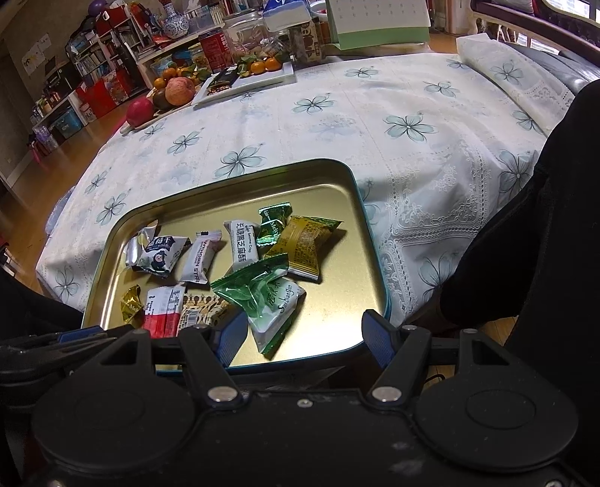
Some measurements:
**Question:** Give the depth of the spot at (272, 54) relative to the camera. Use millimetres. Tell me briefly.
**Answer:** Maybe 603 mm.

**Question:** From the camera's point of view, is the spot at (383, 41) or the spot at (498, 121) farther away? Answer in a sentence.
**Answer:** The spot at (383, 41) lies farther out.

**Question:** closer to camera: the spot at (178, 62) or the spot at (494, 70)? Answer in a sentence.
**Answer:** It's the spot at (494, 70).

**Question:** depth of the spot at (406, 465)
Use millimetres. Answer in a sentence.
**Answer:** The spot at (406, 465) sits about 35 mm away.

